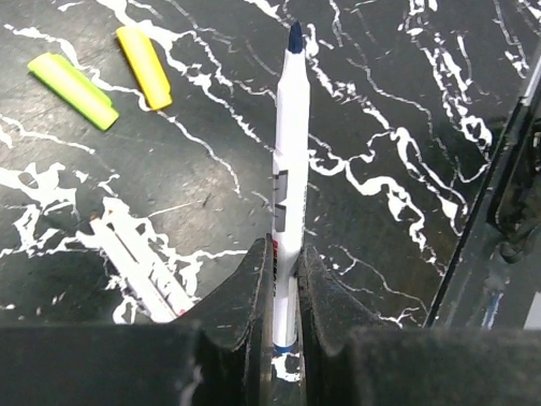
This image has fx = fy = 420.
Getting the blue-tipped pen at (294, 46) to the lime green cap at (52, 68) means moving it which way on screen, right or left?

left

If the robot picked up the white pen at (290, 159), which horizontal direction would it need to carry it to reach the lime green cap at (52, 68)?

left

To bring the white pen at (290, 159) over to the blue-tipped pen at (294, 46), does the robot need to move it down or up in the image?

up

